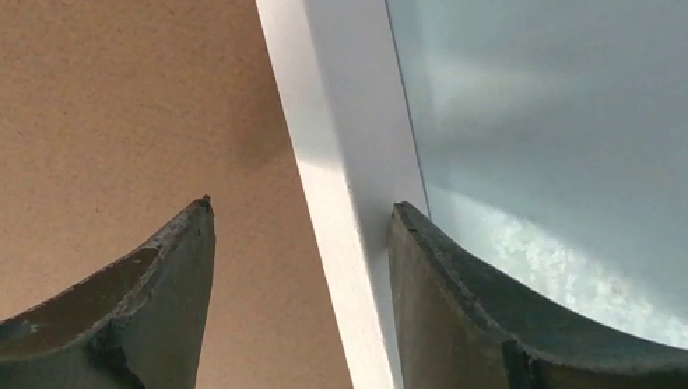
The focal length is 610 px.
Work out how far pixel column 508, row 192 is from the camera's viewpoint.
about 13.8 centimeters
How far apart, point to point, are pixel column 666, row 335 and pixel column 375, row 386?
about 7.3 centimeters
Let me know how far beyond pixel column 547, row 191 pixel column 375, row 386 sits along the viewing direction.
about 3.5 centimeters
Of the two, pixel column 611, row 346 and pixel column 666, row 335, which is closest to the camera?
pixel column 611, row 346
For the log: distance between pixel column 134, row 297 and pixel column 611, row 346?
about 6.2 centimeters
